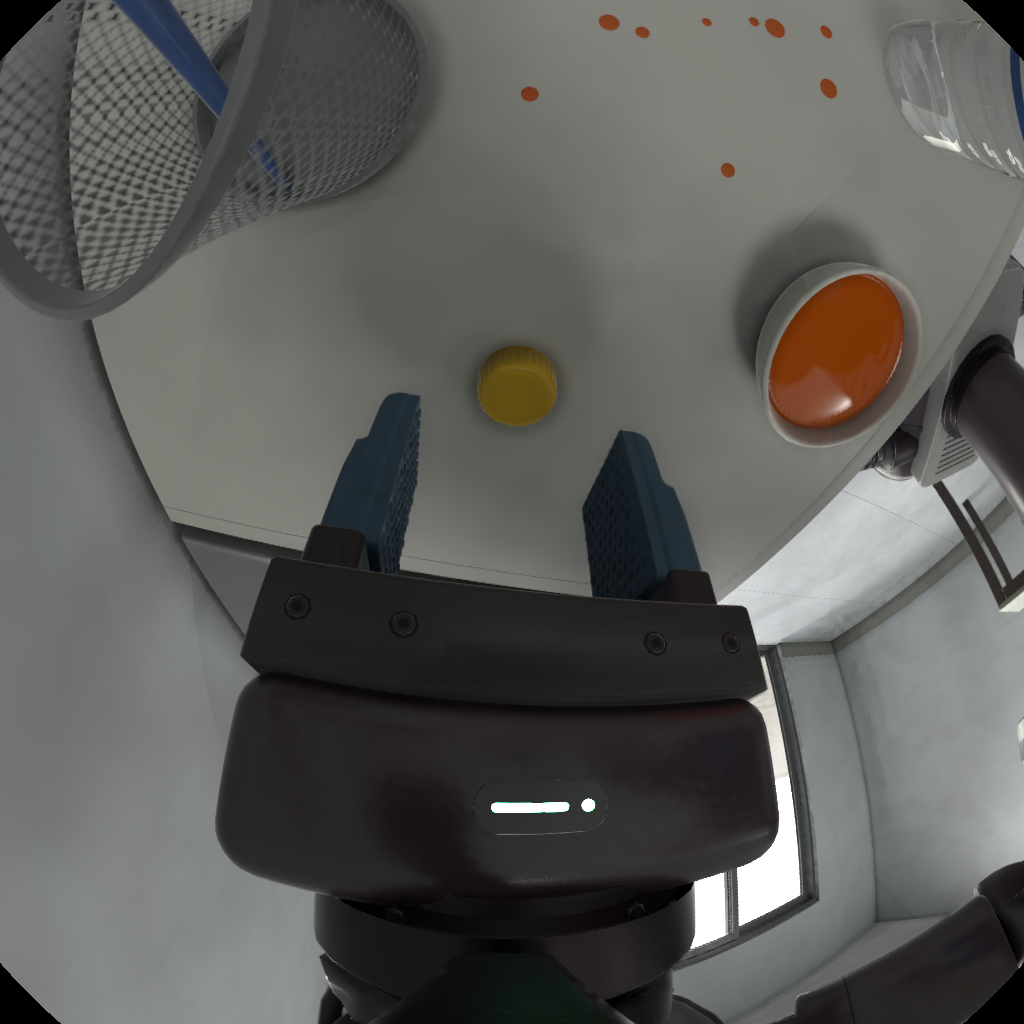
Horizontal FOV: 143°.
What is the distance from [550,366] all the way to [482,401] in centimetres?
3.0

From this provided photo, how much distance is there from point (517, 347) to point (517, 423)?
3.1cm

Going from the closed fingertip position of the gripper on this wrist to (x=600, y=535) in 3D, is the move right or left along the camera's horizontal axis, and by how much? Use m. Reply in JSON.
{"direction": "right", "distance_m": 0.028}

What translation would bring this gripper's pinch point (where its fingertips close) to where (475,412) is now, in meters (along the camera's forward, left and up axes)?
(0.044, 0.016, 0.026)

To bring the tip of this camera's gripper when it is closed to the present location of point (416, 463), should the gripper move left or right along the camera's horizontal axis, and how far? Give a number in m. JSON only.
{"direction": "left", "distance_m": 0.030}

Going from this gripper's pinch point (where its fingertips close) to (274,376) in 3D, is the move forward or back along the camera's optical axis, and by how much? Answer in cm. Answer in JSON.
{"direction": "forward", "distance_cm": 2.5}

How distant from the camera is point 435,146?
0.091m

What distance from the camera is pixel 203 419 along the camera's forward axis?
6.69 inches

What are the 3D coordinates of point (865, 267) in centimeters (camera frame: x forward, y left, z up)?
(8.3, -11.7, 8.1)

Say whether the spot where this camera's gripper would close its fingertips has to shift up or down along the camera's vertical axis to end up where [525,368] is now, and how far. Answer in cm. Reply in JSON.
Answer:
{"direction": "up", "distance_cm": 3.5}

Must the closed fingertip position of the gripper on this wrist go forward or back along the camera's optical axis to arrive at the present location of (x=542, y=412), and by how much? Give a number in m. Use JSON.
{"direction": "forward", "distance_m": 0.029}

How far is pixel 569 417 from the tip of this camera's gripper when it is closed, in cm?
5.8

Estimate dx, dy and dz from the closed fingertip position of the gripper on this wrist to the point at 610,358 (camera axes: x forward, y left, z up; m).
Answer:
(0.023, -0.040, 0.044)

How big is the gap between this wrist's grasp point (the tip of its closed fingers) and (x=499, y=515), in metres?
0.100

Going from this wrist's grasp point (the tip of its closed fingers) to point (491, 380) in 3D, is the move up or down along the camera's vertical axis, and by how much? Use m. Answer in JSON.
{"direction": "up", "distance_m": 0.031}

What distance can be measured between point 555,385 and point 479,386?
0.029 m

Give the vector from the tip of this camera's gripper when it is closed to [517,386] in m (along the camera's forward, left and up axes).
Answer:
(0.020, -0.002, 0.030)

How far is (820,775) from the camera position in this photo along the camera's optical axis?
194.4 cm

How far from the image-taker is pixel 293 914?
49.8 cm

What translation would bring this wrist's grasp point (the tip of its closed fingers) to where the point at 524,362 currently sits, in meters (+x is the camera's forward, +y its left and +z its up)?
(0.013, -0.005, 0.037)
